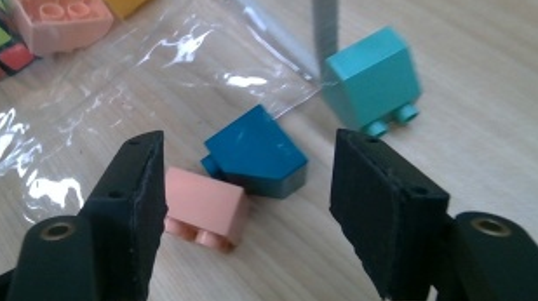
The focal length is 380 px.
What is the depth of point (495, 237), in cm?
6.4
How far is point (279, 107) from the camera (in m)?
0.19
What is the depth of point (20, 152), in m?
0.21
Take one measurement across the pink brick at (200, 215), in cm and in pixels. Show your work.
Real size ≈ 2.7 cm
Edge pixels: (193, 241), (212, 179)
Size in the image = √((212 − 193)² + (241 − 179)²) = 65 px
